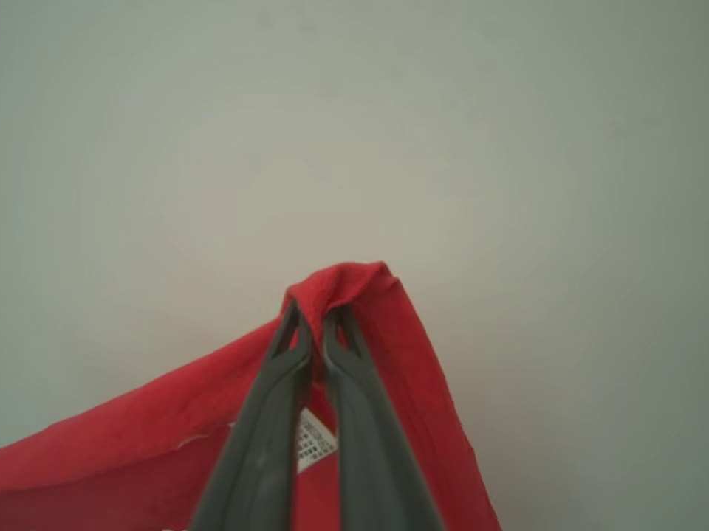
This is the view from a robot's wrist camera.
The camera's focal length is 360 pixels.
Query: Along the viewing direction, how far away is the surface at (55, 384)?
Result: Approximately 0.372m.
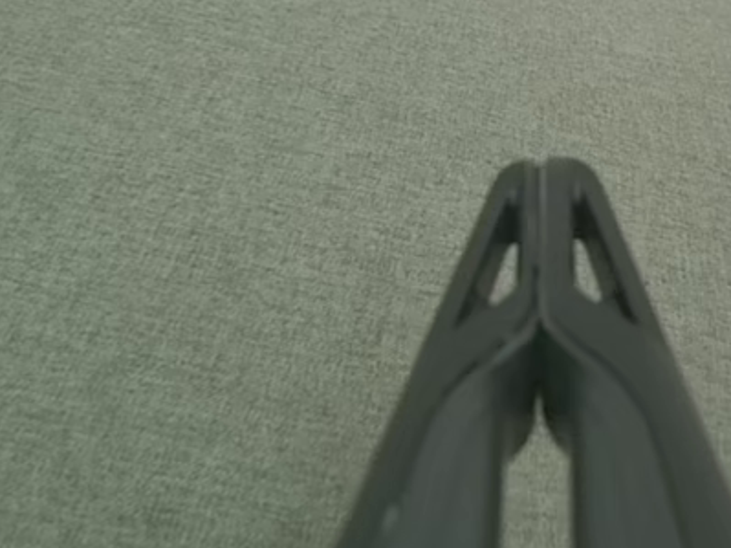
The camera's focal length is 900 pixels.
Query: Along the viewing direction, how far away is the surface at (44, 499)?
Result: Approximately 0.178m.
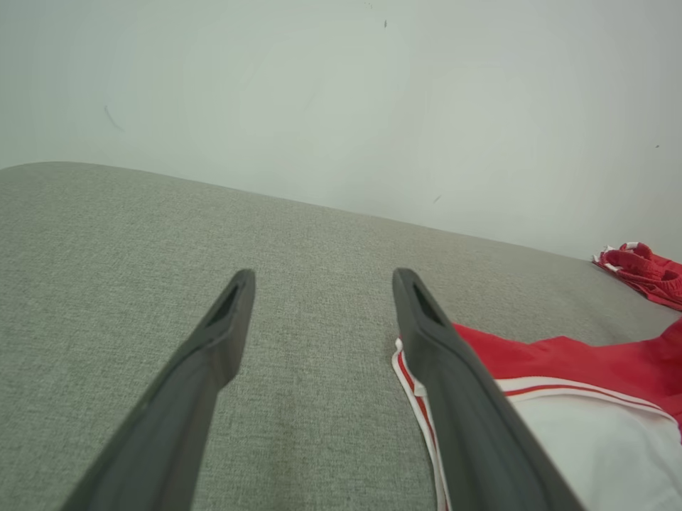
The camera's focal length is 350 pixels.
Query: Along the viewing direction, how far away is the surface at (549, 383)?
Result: Approximately 0.215m.
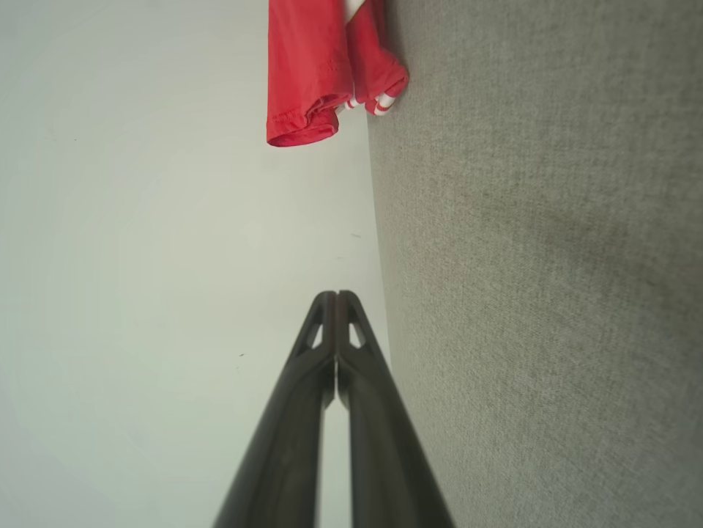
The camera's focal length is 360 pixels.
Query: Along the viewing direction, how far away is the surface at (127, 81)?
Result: Approximately 0.431m.
